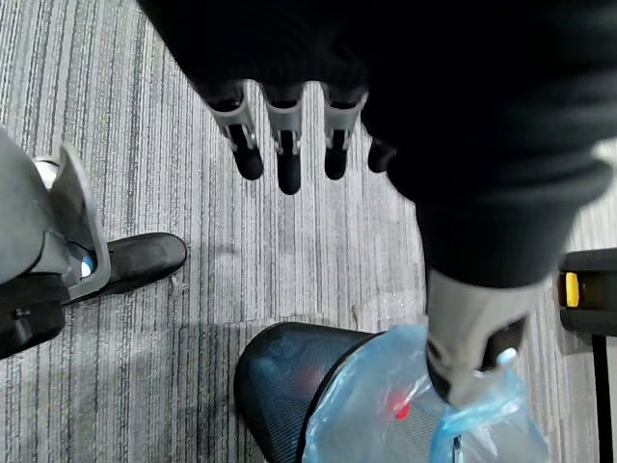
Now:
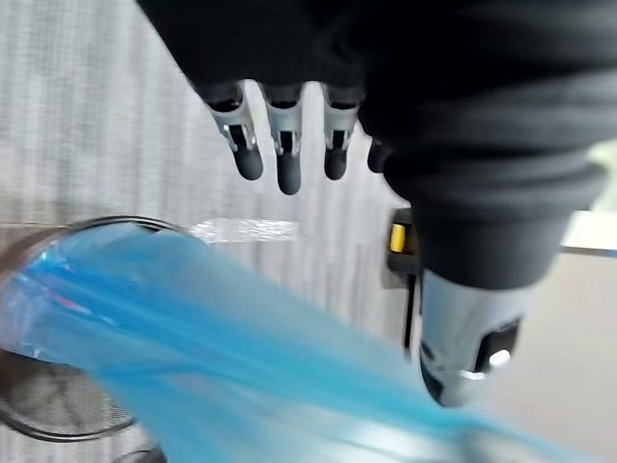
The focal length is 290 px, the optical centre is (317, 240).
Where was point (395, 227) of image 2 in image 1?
[568, 276]
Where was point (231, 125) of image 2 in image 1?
on the gripper
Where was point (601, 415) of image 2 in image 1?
out of view
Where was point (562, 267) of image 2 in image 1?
out of view
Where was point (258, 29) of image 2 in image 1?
on the gripper
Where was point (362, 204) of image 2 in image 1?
hidden
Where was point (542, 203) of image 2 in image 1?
on the gripper
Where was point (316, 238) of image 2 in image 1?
hidden
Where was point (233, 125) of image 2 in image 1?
on the gripper
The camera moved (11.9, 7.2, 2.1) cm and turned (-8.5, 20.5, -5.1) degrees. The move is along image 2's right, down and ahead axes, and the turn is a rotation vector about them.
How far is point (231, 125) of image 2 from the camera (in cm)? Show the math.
Same point in image 1: it moves with the camera, so can't triangulate
Estimated depth ≈ 14.2 cm
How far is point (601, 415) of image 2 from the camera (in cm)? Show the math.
Same point in image 1: out of view, so can't triangulate
Estimated depth ≈ 108.3 cm
